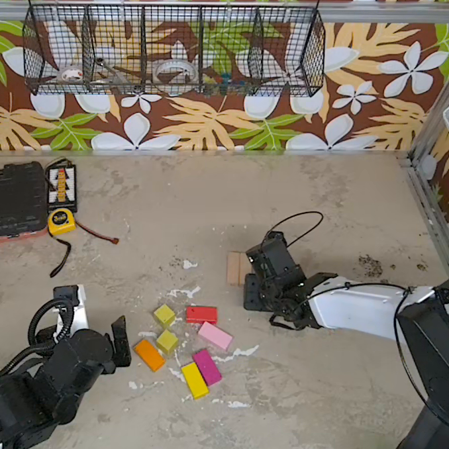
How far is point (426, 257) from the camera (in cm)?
104.8
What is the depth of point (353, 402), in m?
0.850
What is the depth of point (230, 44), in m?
0.993
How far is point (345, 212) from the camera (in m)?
1.123
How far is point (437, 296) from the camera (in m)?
0.536
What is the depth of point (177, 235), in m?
1.071
